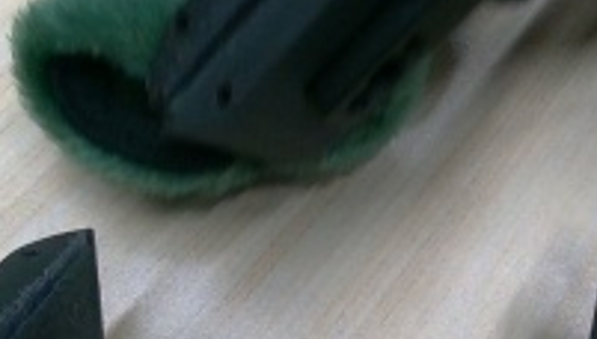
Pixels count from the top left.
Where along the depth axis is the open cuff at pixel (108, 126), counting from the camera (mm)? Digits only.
107
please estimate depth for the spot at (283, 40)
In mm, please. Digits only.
85
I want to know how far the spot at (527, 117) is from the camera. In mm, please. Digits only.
129
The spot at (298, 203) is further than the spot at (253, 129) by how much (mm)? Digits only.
24
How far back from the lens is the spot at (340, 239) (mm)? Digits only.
113
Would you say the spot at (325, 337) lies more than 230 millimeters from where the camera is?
No.
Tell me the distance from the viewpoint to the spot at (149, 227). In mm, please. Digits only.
114
